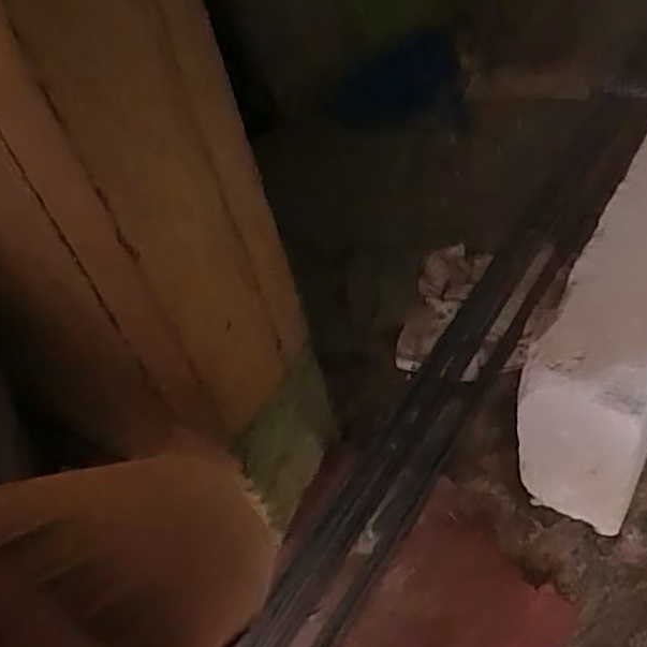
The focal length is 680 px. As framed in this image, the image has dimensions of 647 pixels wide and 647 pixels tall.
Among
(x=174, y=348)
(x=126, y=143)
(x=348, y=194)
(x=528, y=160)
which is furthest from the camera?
(x=348, y=194)

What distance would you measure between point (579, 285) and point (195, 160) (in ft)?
1.094

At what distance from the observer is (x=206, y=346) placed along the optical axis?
18.99 inches

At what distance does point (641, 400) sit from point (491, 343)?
340 mm

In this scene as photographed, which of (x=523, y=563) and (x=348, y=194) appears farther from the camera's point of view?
(x=348, y=194)

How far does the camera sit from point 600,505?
566mm

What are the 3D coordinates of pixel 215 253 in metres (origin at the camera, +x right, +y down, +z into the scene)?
(-0.072, -0.047, 0.468)

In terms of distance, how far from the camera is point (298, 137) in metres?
1.282

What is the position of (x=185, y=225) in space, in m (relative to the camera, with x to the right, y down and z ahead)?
(-0.084, -0.060, 0.433)

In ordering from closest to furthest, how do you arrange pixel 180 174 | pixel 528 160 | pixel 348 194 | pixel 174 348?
pixel 180 174 < pixel 174 348 < pixel 528 160 < pixel 348 194

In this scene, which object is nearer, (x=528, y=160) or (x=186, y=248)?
(x=186, y=248)

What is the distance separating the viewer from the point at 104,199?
0.385 meters

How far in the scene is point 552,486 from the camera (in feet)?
1.907

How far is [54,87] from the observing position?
34.6 cm

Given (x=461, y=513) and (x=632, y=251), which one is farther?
(x=461, y=513)

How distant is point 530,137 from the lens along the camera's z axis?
1.045 m

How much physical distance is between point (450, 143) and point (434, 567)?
677 mm

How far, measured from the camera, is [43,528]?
357 mm

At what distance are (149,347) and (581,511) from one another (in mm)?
393

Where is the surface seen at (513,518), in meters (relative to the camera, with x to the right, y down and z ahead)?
(0.185, 0.190, 0.638)

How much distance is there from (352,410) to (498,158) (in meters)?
0.553

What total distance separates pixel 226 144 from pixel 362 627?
0.421 m

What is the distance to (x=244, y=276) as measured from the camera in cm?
50.5
